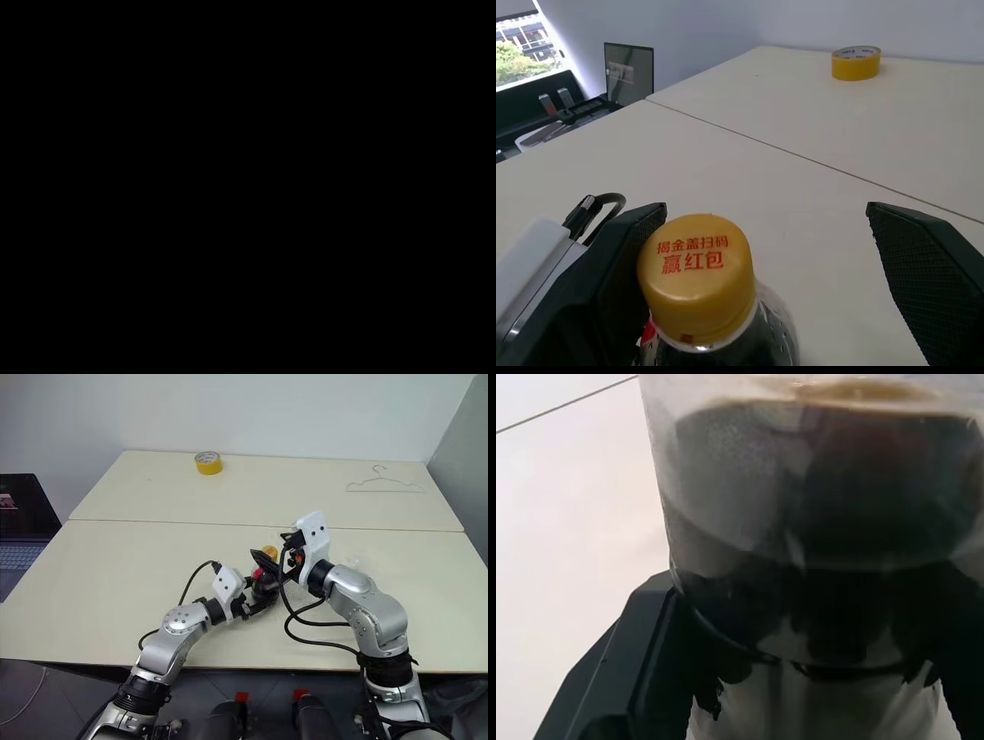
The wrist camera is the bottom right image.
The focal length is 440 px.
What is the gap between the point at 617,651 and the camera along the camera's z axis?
0.07 m

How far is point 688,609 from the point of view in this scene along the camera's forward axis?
3.00 inches

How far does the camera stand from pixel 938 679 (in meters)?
0.08

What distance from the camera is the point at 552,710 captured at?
64 millimetres

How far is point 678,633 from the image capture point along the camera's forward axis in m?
0.07

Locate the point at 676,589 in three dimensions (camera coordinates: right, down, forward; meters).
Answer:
(-0.011, 0.006, 0.078)

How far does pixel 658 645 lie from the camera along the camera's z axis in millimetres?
68

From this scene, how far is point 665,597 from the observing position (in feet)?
0.25

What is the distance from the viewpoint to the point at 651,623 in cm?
7.0

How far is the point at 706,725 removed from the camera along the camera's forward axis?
0.09 meters
